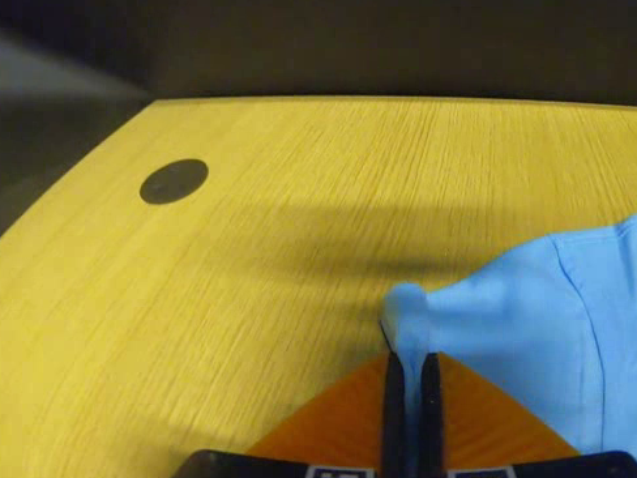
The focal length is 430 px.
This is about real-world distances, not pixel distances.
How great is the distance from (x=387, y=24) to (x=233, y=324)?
217 millimetres

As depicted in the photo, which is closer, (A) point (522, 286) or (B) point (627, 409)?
(B) point (627, 409)

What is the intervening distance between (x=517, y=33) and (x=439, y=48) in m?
0.05

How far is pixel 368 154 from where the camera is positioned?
0.26m

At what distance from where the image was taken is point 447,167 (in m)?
0.24

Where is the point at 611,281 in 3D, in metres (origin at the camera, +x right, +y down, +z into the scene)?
(0.127, 0.027, 0.155)

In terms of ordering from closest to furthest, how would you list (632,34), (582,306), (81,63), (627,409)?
(627,409) → (582,306) → (632,34) → (81,63)

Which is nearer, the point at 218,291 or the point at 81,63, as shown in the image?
the point at 218,291

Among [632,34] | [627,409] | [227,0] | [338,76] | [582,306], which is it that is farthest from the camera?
[338,76]

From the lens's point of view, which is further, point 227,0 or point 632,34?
point 227,0

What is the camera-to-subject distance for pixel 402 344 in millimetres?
155

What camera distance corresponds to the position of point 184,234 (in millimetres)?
244

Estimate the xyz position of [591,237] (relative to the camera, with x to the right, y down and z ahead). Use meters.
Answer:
(0.130, 0.003, 0.175)

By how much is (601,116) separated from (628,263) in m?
0.15

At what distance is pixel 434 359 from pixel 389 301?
43mm

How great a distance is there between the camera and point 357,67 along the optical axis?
0.28 meters

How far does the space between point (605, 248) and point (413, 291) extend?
0.10 meters

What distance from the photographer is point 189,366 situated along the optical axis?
0.18 m

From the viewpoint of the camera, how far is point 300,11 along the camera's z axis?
0.24 meters

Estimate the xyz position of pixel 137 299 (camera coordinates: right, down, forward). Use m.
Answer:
(-0.101, 0.041, 0.216)

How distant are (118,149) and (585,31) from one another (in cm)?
37.3

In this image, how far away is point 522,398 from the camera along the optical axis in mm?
131

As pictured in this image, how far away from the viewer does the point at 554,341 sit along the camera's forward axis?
0.473 feet
